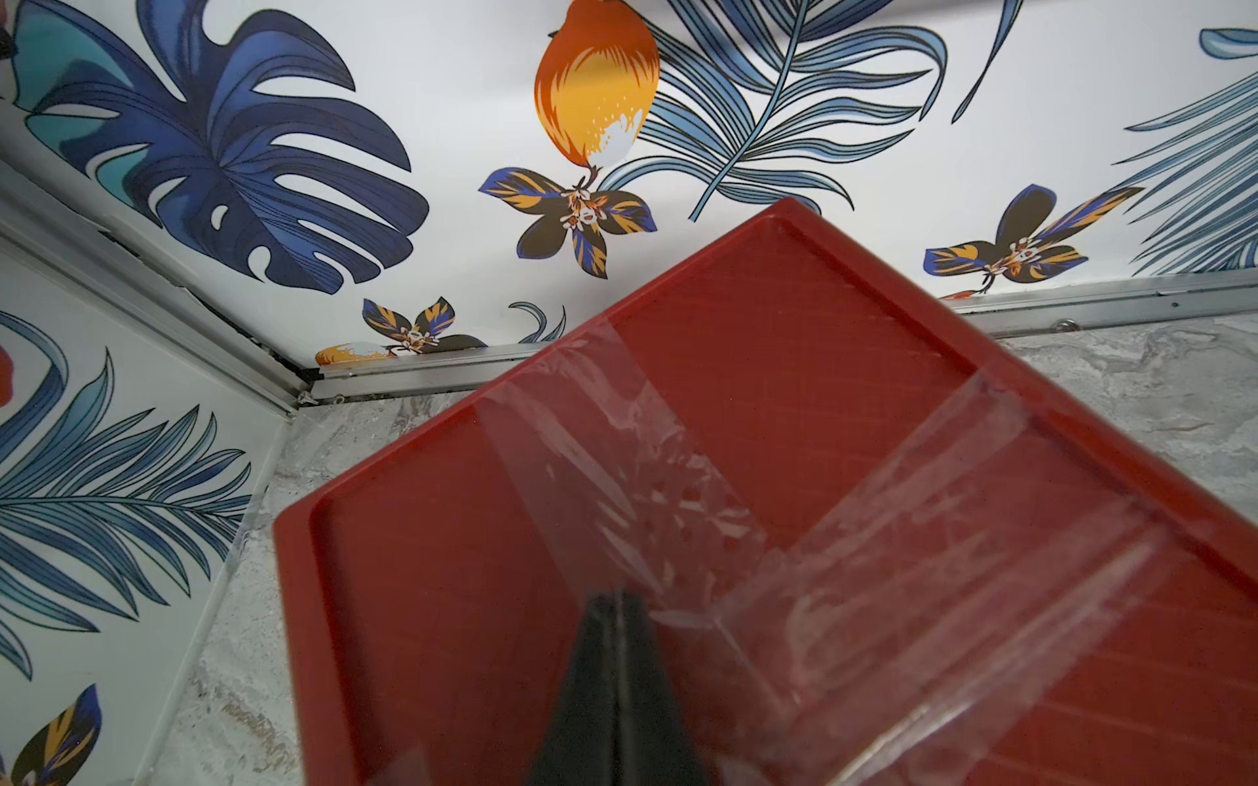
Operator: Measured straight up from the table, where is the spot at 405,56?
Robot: 8.6 inches
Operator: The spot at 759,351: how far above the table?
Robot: 8.3 inches
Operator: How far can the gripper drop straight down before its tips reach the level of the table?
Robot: 8.4 inches
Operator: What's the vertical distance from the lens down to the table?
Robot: 12.6 inches
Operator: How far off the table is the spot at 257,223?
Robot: 5.5 inches
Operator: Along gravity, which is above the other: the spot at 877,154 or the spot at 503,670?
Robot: the spot at 503,670
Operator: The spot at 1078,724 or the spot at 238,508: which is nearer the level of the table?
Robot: the spot at 238,508
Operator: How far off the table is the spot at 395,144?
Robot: 7.0 inches
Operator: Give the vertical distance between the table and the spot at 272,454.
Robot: 0.0 inches
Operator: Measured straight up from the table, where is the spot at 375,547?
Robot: 8.3 inches
